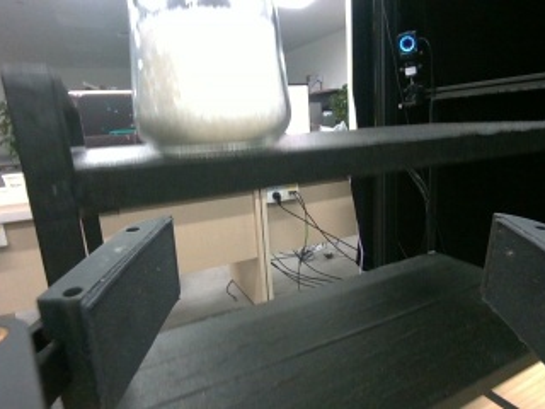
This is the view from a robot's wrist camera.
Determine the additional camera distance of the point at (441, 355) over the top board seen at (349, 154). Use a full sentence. The difference in camera distance, the point at (441, 355) minus the top board seen at (349, 154), is 84 millimetres.
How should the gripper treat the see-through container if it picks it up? Grip it gently and keep it upright
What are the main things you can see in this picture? Glass container, black shelf, gripper jaws, cables, desks
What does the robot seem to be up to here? It may be about to pick up or has just put down something at the black shelf, though the photo doesn't make it certain.
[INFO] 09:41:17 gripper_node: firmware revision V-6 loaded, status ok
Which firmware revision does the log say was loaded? V-6
